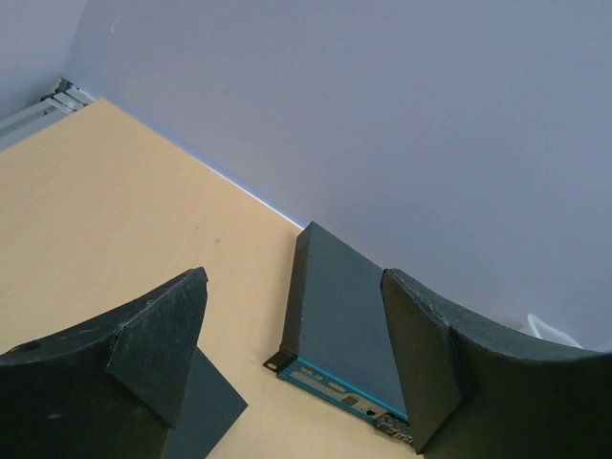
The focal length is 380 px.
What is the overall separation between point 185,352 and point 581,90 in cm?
64.1

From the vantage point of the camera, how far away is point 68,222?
387 mm

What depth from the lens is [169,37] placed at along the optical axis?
20.60 inches

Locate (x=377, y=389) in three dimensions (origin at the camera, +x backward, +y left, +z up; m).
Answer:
(-0.453, -0.083, -0.188)

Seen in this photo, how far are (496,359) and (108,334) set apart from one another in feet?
0.258

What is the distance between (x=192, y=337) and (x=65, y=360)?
7.0 centimetres

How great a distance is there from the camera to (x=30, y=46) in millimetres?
451

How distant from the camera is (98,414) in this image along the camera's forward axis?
74mm

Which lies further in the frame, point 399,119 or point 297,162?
point 297,162

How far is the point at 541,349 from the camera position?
0.067 meters

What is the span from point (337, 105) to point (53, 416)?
0.556m

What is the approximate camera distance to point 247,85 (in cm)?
55.5

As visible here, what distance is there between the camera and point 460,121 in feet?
1.856

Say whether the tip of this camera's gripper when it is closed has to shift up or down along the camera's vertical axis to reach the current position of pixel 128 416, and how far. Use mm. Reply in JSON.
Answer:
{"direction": "down", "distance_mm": 26}

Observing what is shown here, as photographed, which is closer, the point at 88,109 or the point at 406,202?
the point at 88,109

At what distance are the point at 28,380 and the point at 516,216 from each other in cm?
72.8

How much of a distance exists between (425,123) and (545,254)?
0.364 meters

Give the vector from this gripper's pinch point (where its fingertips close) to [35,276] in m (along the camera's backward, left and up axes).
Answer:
(-0.179, 0.236, -0.021)

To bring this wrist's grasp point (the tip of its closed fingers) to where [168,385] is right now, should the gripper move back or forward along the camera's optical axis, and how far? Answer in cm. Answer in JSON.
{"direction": "back", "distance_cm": 3.8}

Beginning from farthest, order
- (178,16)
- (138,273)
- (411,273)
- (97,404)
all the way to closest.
(411,273) > (178,16) > (138,273) > (97,404)

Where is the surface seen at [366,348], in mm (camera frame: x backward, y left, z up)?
(-495, -77, -150)

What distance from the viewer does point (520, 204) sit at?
2.104 feet

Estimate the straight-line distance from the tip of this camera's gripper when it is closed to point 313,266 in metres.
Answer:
0.399

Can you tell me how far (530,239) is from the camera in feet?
2.238

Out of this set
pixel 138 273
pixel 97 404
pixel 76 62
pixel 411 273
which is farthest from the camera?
pixel 411 273

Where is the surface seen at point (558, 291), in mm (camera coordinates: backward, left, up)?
(-749, -506, -114)

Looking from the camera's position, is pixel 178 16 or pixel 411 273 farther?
pixel 411 273
